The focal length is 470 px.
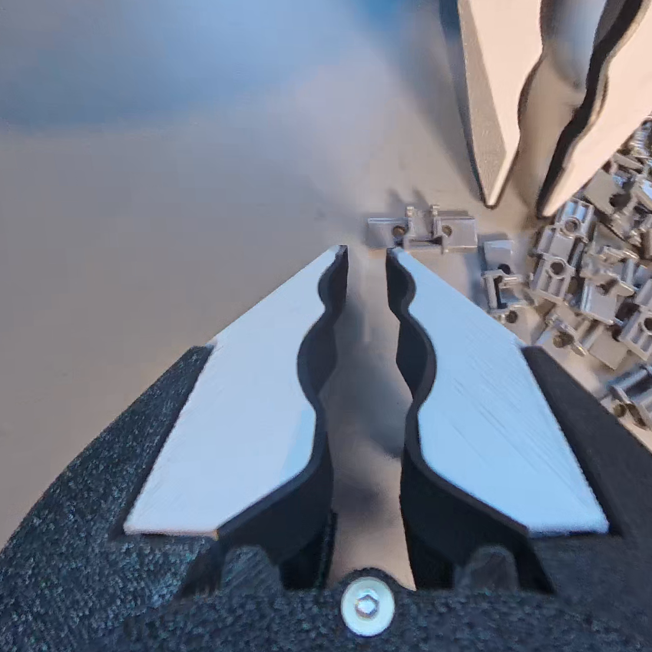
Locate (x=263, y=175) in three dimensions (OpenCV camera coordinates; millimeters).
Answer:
(-20, -53, 165)

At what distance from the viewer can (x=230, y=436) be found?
0.259 feet

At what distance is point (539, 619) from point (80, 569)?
0.178ft

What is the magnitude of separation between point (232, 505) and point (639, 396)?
13.7 centimetres

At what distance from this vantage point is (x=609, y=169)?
0.504 ft

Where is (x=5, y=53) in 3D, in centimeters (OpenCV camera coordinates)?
(-11.0, -9.6, 17.2)

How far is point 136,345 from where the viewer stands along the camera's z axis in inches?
6.28

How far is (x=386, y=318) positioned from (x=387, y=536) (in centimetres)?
6.8

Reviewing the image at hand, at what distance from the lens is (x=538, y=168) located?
163 mm

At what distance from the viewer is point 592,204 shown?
153 mm

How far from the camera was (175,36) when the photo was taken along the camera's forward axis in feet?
0.564

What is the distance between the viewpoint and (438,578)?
0.148m

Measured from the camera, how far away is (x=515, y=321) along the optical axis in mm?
155

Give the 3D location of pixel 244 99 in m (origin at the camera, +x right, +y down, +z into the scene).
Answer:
(-0.028, -0.082, 0.169)

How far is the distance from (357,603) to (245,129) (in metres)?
0.154

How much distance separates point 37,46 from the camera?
172mm

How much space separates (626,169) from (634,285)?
0.145ft

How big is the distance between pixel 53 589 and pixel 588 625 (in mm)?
61
